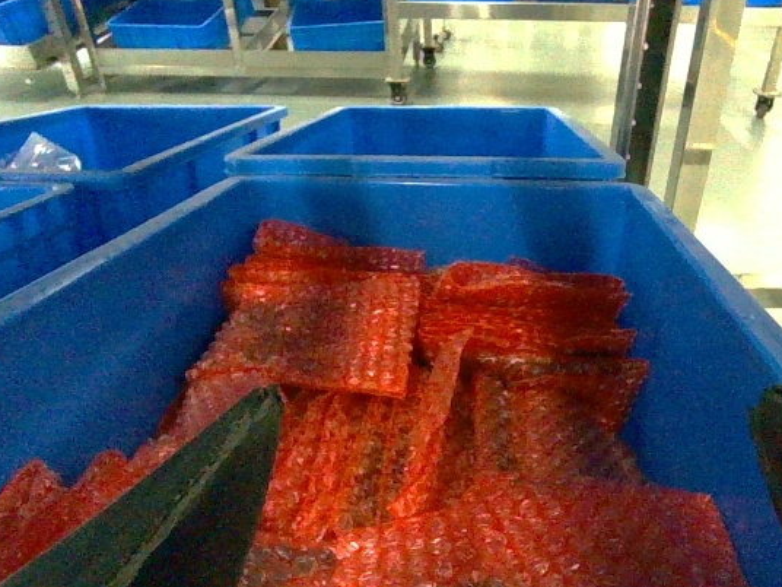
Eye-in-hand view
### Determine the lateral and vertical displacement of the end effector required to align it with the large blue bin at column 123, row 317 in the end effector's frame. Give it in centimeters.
20.3 cm left, 11.9 cm down

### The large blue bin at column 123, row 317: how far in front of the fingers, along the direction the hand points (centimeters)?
approximately 19.5 cm

